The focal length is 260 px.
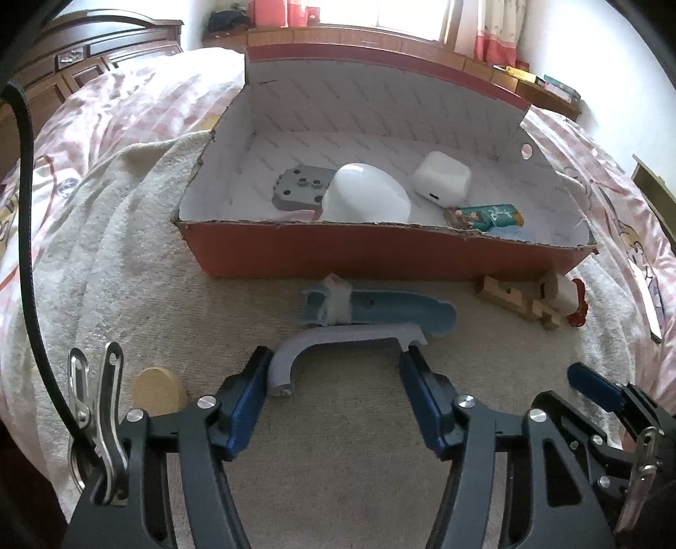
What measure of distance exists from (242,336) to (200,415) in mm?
61

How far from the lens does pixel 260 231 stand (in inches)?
4.00

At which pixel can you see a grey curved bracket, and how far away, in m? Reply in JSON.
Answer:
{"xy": [338, 334], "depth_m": 0.112}

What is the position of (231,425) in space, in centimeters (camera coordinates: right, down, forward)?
(-3.3, 4.3, 6.7)

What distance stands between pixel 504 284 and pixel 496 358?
54 millimetres

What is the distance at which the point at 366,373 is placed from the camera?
122 mm

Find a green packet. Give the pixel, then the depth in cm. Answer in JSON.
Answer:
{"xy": [486, 216], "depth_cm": 16.8}

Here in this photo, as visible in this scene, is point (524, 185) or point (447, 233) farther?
point (524, 185)

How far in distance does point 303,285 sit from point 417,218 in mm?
91

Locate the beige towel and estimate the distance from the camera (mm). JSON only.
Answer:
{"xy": [127, 270], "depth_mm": 132}

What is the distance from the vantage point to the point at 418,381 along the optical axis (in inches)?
3.54

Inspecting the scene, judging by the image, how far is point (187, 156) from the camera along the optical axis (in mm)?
194

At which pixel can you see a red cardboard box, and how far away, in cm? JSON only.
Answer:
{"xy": [380, 254], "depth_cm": 11.8}

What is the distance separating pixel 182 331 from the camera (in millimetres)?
121

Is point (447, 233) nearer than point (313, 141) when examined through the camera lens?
Yes

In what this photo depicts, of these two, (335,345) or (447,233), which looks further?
(335,345)

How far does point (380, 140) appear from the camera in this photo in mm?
218

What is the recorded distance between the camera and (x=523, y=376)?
0.126 metres

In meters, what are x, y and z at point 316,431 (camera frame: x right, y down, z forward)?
(-0.010, 0.068, 0.107)

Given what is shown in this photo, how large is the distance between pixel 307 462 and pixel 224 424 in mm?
55

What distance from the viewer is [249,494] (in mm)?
87

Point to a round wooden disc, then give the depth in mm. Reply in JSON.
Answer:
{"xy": [159, 391], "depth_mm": 97}

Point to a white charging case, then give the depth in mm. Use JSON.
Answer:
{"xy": [442, 180], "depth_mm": 166}
